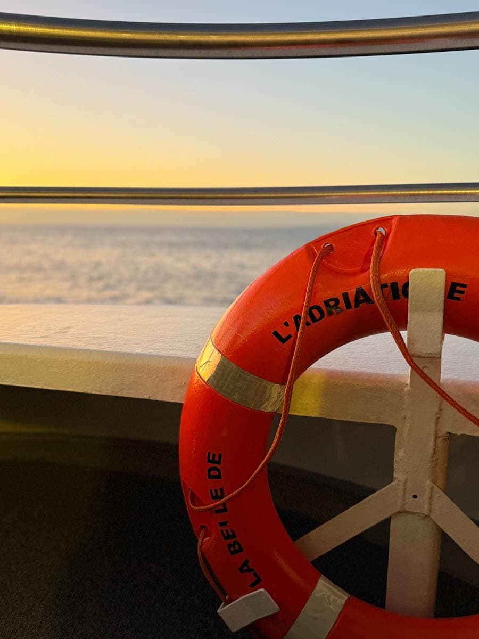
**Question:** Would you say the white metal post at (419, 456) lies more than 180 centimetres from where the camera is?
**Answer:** No.

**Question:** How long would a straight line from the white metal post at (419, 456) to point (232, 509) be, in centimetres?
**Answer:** Roughly 30.3 centimetres.

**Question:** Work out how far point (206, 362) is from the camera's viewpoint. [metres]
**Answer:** Depth: 1.337 metres.

